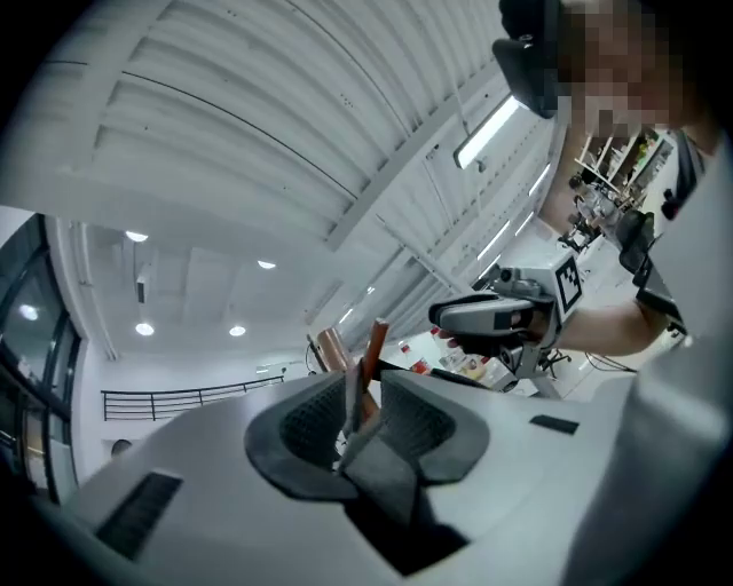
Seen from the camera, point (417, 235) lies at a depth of 247 centimetres.
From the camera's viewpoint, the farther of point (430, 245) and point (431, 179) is point (430, 245).
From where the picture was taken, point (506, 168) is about 227 centimetres away.
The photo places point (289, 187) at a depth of 109 centimetres.
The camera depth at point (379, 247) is 221 centimetres.
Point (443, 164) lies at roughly 165 centimetres from the camera.
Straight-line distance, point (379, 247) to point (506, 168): 298 centimetres.
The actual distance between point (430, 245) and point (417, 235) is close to 59 centimetres.
